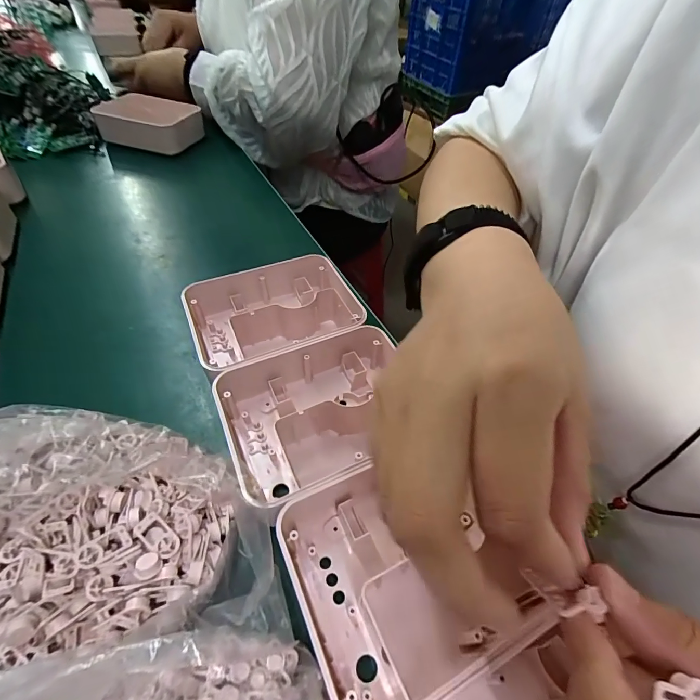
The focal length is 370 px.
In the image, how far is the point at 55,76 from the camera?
524 mm

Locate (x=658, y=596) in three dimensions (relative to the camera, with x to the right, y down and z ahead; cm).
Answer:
(14.8, 11.8, 17.6)

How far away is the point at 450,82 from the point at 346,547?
2.159m

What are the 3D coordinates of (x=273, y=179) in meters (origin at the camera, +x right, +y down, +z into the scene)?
(-0.131, -0.292, 0.630)

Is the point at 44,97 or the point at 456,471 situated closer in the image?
the point at 456,471

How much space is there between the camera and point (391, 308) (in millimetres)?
1130

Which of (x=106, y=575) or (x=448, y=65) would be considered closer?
(x=106, y=575)

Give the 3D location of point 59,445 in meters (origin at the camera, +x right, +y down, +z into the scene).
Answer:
(-0.166, 0.054, 0.210)

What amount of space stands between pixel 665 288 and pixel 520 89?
0.541 ft

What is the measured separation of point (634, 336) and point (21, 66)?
75.0 cm

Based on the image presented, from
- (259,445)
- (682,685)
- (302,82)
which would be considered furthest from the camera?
(302,82)

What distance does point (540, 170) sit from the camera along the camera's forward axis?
0.221 metres

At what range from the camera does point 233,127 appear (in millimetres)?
558

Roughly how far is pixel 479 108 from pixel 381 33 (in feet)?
1.327

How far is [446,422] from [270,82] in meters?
0.526

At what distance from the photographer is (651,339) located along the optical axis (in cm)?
15.4

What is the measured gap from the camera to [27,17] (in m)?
0.816

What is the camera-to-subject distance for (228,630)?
16.6 centimetres

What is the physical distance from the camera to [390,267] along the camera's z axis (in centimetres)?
103.2

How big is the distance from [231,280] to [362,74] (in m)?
0.444

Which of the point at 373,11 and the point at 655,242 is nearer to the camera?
the point at 655,242

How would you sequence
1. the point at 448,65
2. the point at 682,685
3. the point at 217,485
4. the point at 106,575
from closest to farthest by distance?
the point at 682,685 < the point at 106,575 < the point at 217,485 < the point at 448,65

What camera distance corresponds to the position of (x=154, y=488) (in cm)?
21.0
